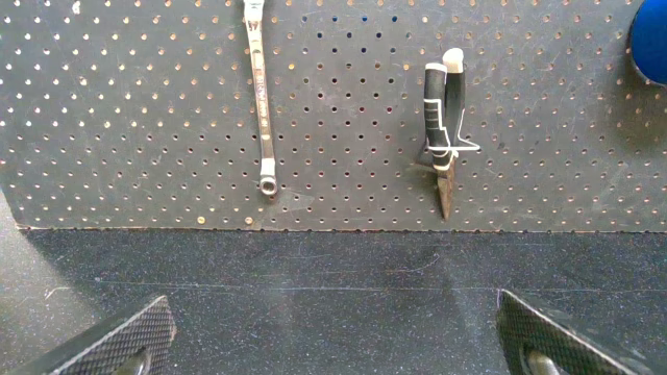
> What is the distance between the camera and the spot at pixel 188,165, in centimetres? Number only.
34.2
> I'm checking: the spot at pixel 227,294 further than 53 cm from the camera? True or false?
false
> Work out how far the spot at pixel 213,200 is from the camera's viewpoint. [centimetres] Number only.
35.7
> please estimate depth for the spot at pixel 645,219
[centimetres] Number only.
36.3
